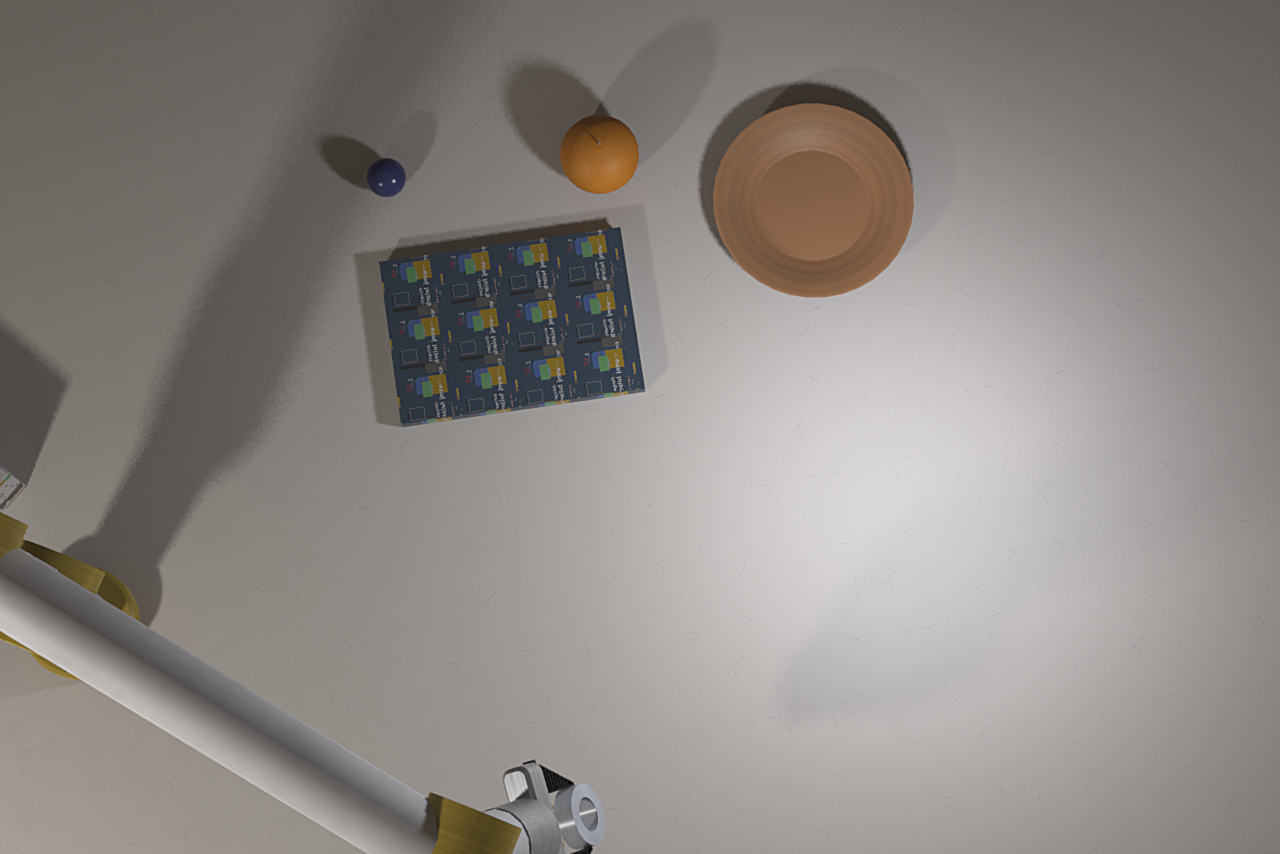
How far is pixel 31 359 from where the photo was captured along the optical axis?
8.794 feet

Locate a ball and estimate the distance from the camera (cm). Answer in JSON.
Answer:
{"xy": [386, 177], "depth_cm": 267.5}

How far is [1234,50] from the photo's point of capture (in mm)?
2741

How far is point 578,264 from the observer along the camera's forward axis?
2.68 m

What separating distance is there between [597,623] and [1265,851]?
68.3 cm

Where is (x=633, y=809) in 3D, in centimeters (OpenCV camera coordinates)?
(-0.6, 37.1, 260.1)

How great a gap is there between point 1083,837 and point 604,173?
79.9 cm

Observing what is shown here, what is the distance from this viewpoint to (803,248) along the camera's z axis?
8.853ft

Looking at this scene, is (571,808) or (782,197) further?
(782,197)

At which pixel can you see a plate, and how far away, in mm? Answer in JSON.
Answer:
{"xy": [813, 200], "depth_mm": 2708}

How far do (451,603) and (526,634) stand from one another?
0.262ft

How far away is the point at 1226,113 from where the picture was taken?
2.73m

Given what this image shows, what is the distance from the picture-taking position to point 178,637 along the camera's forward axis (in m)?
2.63

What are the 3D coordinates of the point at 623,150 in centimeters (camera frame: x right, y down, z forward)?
(-1.6, -27.3, 265.2)

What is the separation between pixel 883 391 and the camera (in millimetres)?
2676

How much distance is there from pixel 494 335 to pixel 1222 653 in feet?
2.57

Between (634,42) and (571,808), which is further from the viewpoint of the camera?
(634,42)

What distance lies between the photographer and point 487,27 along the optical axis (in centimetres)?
274.4

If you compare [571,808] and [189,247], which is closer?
[571,808]
